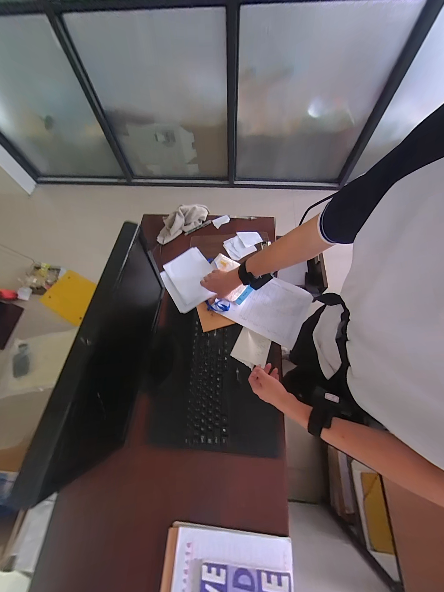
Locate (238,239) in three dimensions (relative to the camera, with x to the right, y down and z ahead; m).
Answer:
(0.068, -0.227, 0.838)

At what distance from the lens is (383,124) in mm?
1398

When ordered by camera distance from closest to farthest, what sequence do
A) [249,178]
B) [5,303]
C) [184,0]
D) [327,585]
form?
[327,585], [184,0], [5,303], [249,178]

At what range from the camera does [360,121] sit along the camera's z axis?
1401mm

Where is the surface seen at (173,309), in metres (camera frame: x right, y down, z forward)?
(-0.163, 0.046, 0.700)

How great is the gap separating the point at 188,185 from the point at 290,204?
0.982m

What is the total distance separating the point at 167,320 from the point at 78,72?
171.8 cm

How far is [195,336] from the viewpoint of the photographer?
672 millimetres

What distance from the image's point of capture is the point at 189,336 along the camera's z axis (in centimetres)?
67.4

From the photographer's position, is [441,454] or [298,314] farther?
[298,314]

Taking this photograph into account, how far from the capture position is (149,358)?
643 millimetres

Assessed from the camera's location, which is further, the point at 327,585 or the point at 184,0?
the point at 184,0

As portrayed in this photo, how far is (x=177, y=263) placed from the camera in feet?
2.704

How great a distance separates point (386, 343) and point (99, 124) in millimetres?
2206

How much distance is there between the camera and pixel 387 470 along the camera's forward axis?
30.4 cm

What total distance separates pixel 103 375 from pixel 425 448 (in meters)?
0.684

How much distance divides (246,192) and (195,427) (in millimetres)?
1952

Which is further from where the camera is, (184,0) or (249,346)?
(184,0)

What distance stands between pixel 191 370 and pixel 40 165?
2493 mm

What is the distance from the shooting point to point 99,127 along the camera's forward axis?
1591 millimetres

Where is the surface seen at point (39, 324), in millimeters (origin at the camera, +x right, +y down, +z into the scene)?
(-1487, 229, 1687)

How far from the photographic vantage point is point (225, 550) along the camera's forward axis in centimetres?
46.7

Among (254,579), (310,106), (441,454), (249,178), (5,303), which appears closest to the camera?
(441,454)
